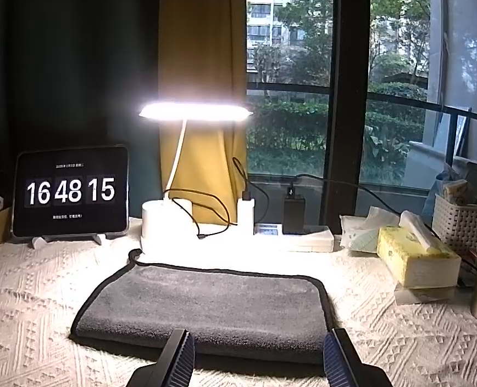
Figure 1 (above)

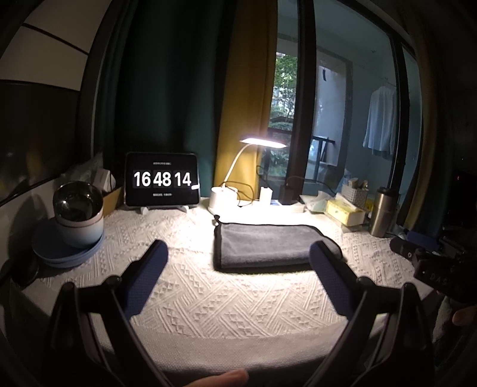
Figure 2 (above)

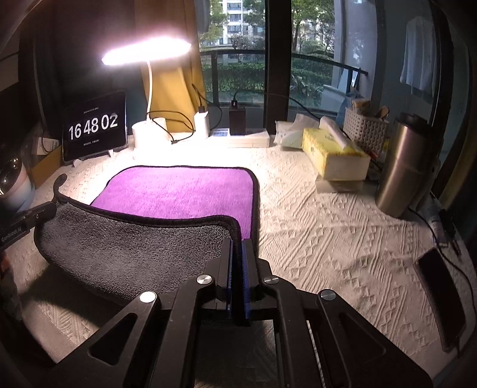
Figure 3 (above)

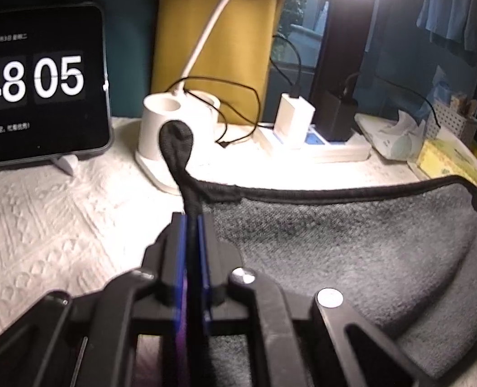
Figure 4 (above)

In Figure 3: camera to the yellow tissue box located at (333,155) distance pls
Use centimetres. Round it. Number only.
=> 25
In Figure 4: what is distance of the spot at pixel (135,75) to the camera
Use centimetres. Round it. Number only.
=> 32
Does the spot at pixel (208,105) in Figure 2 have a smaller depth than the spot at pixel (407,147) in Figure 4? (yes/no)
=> no
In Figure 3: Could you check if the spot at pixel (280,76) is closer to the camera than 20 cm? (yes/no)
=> no
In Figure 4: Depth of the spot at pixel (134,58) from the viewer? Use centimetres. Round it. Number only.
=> 31
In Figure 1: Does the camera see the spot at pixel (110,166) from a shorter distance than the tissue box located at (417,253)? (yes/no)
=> no
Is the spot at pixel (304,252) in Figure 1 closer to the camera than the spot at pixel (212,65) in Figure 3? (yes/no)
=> yes
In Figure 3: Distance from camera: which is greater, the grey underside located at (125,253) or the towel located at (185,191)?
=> towel
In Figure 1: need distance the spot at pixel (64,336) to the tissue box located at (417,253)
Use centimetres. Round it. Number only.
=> 47
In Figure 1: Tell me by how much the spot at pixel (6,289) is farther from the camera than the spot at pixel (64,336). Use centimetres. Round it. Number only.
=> 8
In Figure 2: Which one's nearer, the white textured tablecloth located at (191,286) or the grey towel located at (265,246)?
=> white textured tablecloth
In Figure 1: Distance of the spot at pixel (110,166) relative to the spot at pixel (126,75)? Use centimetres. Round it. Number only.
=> 18
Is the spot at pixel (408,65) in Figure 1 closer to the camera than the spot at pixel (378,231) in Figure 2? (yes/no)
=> no
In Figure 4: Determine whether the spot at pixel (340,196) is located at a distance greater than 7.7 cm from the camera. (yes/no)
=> yes
